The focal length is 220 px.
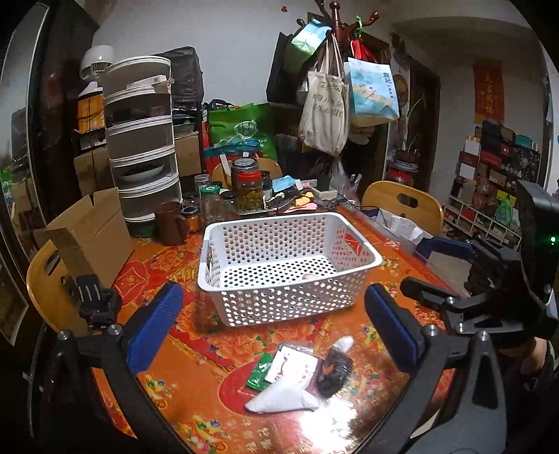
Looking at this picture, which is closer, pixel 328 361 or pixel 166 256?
pixel 328 361

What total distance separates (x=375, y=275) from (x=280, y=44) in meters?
1.015

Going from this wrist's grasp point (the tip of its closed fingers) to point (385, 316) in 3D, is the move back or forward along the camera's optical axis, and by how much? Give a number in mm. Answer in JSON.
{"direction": "back", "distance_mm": 49}

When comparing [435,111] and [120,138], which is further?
[435,111]

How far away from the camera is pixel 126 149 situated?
499 mm

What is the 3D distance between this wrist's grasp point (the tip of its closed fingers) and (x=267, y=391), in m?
0.214

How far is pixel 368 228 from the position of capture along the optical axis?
682 mm

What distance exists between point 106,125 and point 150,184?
0.255 metres

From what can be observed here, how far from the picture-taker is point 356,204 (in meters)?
1.032

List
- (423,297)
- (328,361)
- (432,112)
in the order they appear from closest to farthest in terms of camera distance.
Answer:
(423,297) → (328,361) → (432,112)

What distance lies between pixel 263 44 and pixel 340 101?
3.067 feet

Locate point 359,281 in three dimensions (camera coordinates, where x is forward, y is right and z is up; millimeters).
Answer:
(341, 147, -104)

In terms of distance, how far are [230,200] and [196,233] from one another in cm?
15.4

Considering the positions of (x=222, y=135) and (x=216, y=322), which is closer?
(x=216, y=322)

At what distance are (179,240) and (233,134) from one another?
746mm

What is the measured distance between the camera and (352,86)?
30.21 inches

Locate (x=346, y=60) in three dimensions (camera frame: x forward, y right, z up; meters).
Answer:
(0.780, 0.349, 0.772)

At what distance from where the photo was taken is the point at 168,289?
9.4 cm

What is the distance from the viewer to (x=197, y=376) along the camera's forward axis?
26.1 centimetres

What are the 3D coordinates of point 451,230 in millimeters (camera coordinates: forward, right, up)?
(2118, 2333, -125)

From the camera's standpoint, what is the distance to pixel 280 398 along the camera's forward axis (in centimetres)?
21.4

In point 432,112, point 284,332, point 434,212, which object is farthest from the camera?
point 432,112

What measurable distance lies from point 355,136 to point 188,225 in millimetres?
909

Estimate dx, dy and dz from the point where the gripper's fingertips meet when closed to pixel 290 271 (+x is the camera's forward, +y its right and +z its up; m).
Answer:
(0.356, 0.039, -0.082)

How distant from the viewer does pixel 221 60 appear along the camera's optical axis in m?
1.143

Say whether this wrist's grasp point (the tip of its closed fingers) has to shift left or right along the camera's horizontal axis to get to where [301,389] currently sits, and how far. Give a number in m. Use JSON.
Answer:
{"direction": "right", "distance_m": 0.038}

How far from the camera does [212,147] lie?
3.736 feet
